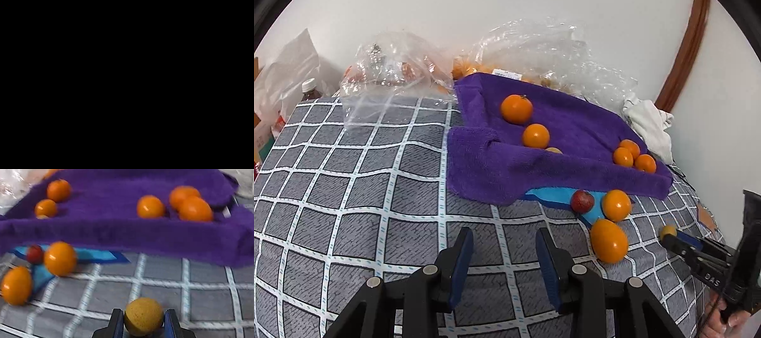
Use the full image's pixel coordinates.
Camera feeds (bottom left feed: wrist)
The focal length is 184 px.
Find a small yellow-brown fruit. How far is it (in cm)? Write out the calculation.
Position in the image: (144, 317)
Edge pixels: (124, 316), (163, 316)
Size in pixels = 163 − 124 = 39 px
Real size ≈ 2.5 cm
Distance from the camera = focal length × real size ÷ size in pixels = 184 × 2.5 ÷ 39 = 11.8 cm
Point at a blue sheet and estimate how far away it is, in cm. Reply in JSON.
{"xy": [99, 256], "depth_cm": 18.8}
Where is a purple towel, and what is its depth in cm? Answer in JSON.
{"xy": [129, 227], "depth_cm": 17.2}
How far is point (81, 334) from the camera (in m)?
0.129
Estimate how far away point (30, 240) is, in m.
0.200
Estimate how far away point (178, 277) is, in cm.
16.3
